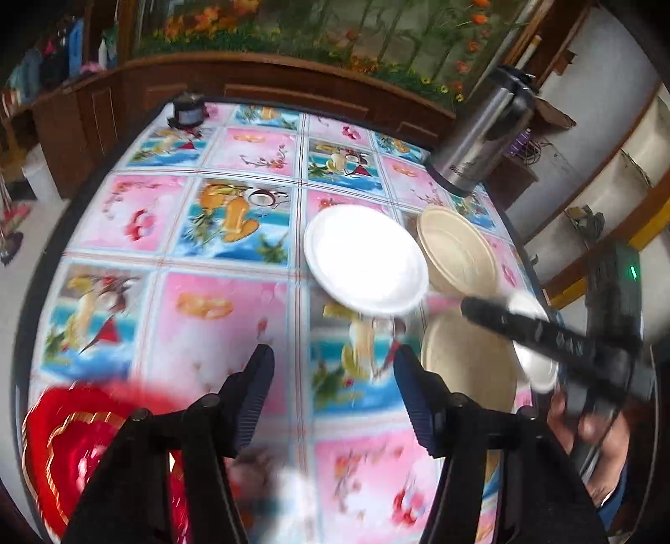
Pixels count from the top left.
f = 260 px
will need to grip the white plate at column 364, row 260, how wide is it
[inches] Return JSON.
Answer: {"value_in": 5.1}
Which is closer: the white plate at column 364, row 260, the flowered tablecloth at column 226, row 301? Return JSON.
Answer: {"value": "flowered tablecloth"}
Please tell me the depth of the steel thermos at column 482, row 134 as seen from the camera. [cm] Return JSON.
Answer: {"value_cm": 36.2}
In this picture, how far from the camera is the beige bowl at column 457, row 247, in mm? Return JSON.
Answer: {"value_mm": 369}
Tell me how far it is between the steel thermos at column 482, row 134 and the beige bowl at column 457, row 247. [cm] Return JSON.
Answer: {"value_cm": 23.5}
